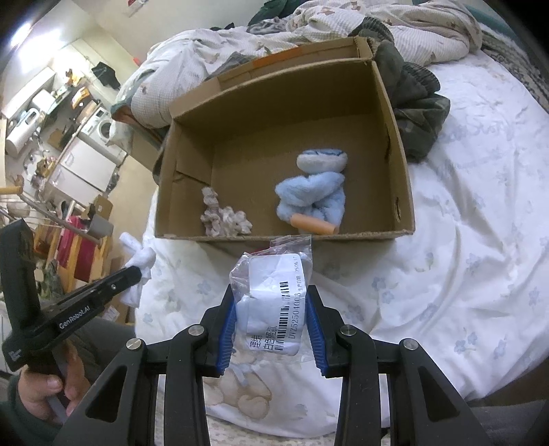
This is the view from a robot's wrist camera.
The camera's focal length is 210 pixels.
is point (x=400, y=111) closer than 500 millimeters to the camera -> yes
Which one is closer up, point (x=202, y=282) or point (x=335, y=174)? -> point (x=335, y=174)
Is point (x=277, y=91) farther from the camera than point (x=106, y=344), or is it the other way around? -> point (x=106, y=344)
